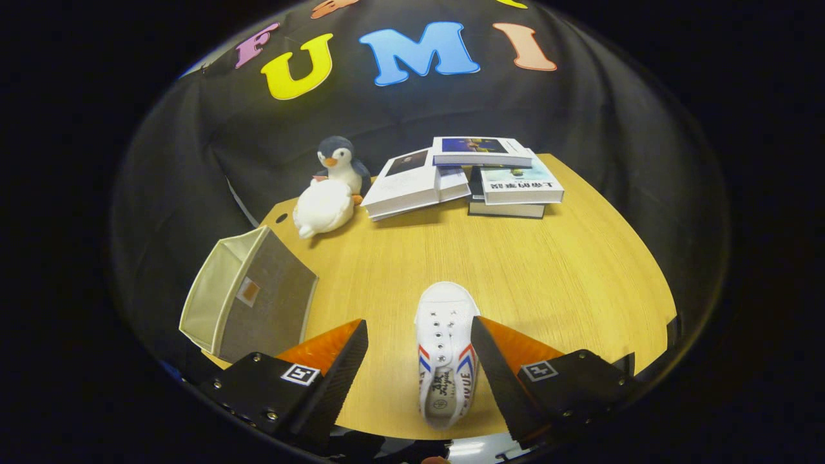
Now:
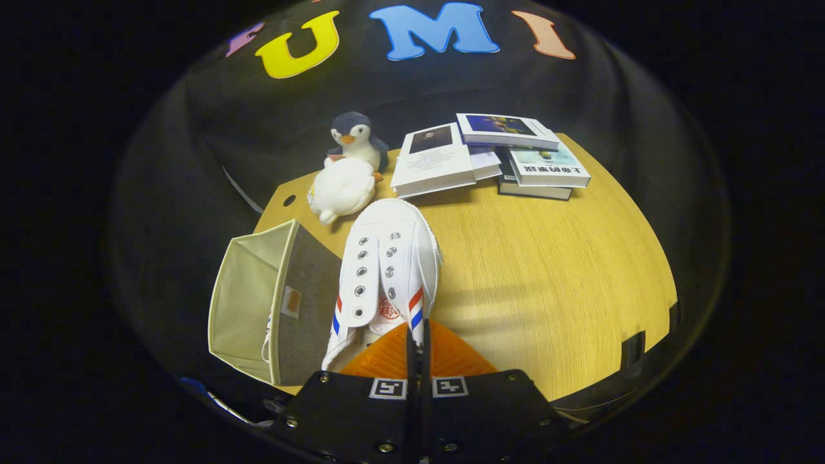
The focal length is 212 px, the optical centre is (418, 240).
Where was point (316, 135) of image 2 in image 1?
[309, 157]
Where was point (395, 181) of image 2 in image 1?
[365, 201]
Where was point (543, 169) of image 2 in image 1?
[511, 185]
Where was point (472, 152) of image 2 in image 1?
[442, 173]
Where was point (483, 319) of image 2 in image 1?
hidden
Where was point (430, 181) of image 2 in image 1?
[396, 201]
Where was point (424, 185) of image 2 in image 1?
[391, 205]
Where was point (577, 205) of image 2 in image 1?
[552, 222]
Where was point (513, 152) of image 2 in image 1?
[483, 171]
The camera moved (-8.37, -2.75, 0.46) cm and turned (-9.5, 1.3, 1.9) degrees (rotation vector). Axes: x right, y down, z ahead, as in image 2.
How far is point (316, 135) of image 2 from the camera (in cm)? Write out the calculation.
Match in image 1: (309, 157)
Lens distortion: too large to triangulate
Estimated depth ~ 64.9 cm
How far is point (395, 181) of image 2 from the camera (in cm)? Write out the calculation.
Match in image 1: (365, 201)
Lens distortion: too large to triangulate
Estimated depth ~ 41.7 cm
